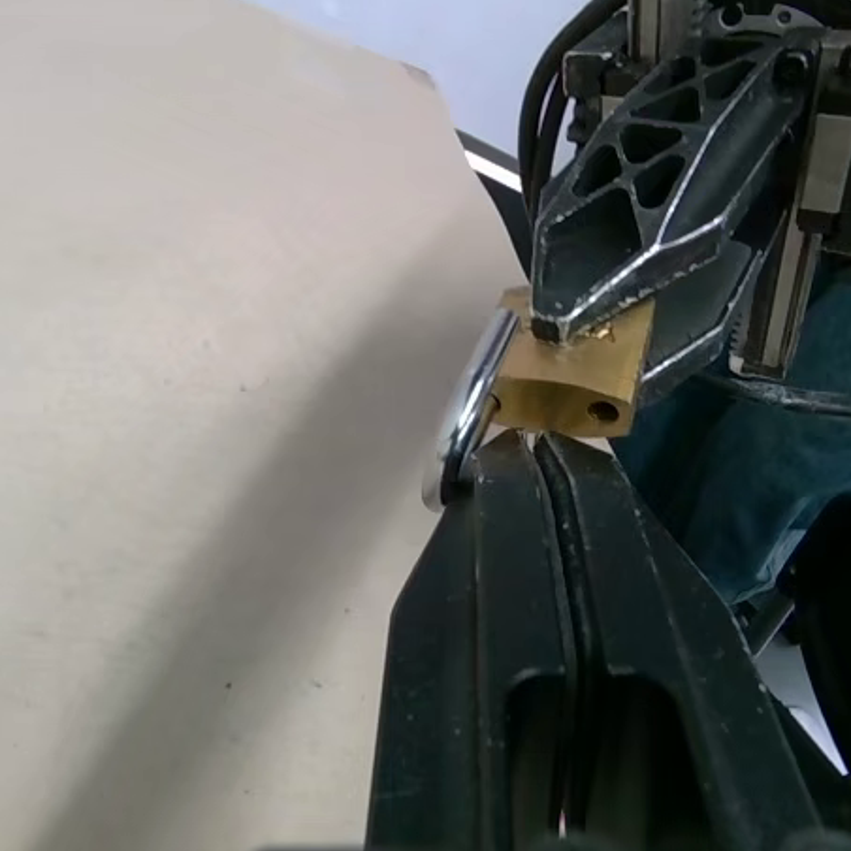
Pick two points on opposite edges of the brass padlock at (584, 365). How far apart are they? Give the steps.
Physical size ≈ 1.7 cm
Edge pixels: (505, 357), (641, 371)
Size in pixels = √((641 - 505)² + (371 - 357)²) = 137 px
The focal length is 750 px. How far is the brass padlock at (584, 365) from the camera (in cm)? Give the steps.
Depth = focal length × physical size / size in pixels = 750 × 1.7 / 137 = 9.3 cm
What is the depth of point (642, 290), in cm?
10.2
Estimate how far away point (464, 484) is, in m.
0.087
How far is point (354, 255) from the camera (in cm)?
32.9
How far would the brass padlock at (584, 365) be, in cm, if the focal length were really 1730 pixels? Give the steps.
Depth = focal length × physical size / size in pixels = 1730 × 1.7 / 137 = 21.5 cm
